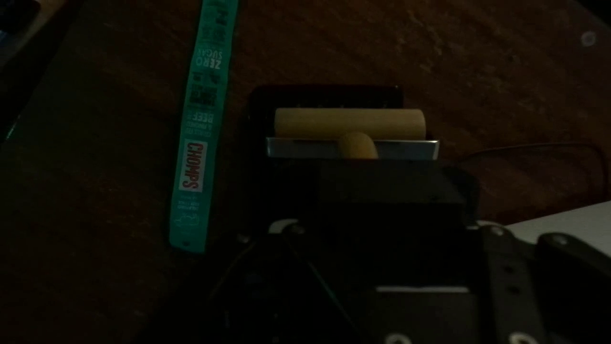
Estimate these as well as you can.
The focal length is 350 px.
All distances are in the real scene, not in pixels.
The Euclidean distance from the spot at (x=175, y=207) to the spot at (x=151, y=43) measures 14.6 cm.
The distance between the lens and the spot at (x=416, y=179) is 14.3 cm.
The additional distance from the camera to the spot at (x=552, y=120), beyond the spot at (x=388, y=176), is 21.4 cm.
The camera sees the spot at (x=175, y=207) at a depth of 31.3 cm.
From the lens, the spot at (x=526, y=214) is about 36.8 cm away.
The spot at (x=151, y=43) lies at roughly 30.7 cm from the camera.
